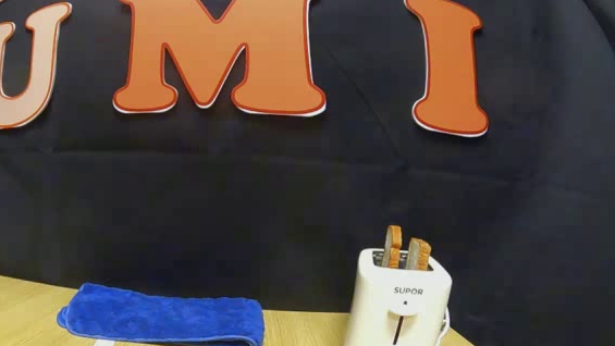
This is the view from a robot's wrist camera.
Q1. please estimate depth for the point at column 292, row 306
Reply in plain English.
A1. 592 mm, roughly.

Q2. Does the point at column 331, row 305 fall at a range of less than 400 mm from the camera? Reply YES or NO.
A2. NO

Q3. how far is the point at column 353, row 96 from the point at column 54, row 45 in real life
Reply in plain English.
A3. My estimate is 576 mm.

Q4. Please report the distance between the lens and the point at column 52, row 318. Reply in plain English.
A4. I'd say 408 mm.

Q5. Distance of the point at column 174, row 197 from the lens? Reply in plain English.
A5. It's roughly 558 mm from the lens.

Q6. Work out how far the point at column 353, row 96 is from the camera's viewpoint. Reply in plain English.
A6. About 564 mm.

Q7. How far is the point at column 54, row 45 from where the picture was taken? Reply in plain English.
A7. 518 mm.

Q8. depth of the point at column 54, row 186
Reply in plain English.
A8. Maybe 532 mm.

